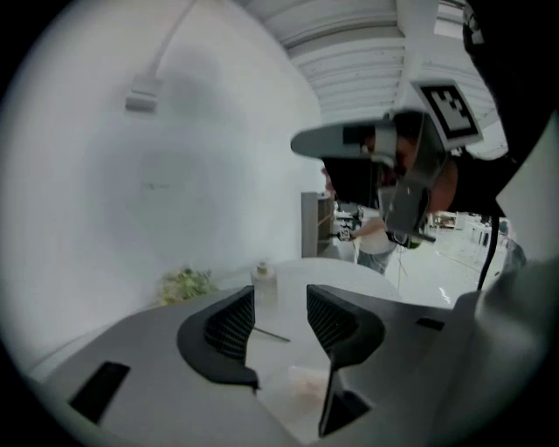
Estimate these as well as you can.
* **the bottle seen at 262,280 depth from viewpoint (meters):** 0.295
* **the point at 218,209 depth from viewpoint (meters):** 0.435
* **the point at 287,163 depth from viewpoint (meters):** 0.845
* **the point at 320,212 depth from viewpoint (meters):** 1.253
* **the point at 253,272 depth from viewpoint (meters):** 0.315
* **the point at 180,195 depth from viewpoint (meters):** 0.320
